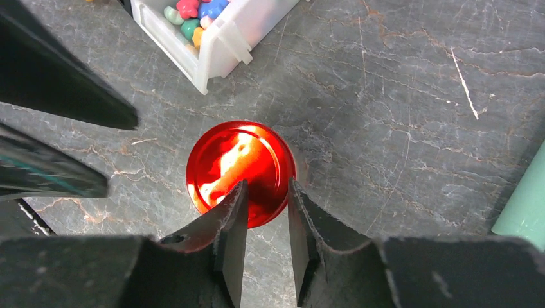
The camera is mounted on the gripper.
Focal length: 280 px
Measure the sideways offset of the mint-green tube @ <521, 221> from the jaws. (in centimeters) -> Right by 19.0 centimetres.
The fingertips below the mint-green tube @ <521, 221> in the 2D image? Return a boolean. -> False.
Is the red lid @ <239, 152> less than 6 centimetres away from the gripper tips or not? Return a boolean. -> True
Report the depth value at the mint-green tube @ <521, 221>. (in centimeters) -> About 20.7 centimetres.
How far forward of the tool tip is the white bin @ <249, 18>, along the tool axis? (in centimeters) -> About 16.1 centimetres.
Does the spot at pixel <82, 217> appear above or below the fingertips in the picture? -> Below.
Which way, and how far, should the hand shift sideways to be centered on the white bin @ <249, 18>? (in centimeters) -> Left by 1.8 centimetres.
